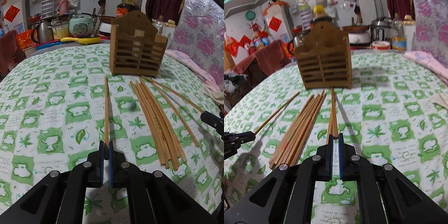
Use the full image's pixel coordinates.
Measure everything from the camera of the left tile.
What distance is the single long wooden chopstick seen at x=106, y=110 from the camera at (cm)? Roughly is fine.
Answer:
about 18cm
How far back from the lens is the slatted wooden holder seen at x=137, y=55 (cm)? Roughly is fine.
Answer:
about 24cm
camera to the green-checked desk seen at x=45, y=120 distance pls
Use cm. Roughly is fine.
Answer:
about 15cm
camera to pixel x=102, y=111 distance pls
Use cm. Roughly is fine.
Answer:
about 18cm
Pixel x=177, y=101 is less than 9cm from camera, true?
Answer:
no
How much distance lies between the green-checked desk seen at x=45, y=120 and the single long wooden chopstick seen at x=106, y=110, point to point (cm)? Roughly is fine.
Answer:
about 11cm
